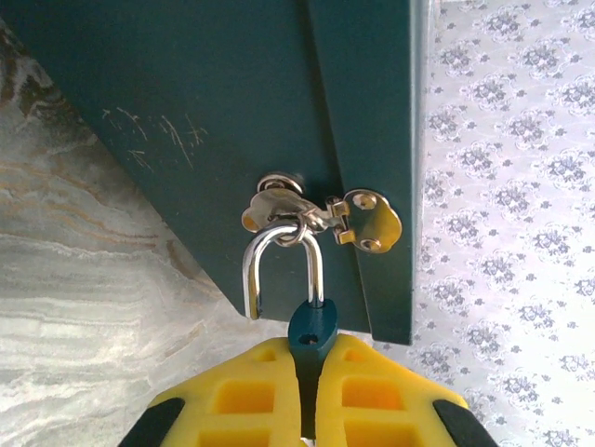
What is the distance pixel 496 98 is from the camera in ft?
1.915

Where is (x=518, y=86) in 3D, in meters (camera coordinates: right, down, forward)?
(0.355, -0.218, 0.575)

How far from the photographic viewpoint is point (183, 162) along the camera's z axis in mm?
93

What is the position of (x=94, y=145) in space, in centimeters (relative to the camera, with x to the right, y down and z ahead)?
(-6.2, -2.4, 11.2)

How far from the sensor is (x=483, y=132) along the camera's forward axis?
22.98 inches

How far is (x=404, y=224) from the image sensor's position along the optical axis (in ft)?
0.273

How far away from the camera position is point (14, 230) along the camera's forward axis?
0.096 m

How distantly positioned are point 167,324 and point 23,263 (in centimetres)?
7.0

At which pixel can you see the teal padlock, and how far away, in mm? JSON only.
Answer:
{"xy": [313, 330], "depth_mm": 82}

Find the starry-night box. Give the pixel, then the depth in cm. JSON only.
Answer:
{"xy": [187, 93], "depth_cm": 7.5}

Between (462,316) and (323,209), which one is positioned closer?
(323,209)

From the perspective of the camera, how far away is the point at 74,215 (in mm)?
111

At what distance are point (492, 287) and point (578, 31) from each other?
1.353 ft

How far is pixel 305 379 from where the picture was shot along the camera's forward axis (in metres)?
0.076

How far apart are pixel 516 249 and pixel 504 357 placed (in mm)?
162

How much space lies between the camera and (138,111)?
8.3 cm

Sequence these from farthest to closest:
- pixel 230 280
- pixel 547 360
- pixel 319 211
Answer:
pixel 547 360 → pixel 230 280 → pixel 319 211

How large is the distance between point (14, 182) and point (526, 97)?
67.1 cm

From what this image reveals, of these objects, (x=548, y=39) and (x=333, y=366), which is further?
(x=548, y=39)
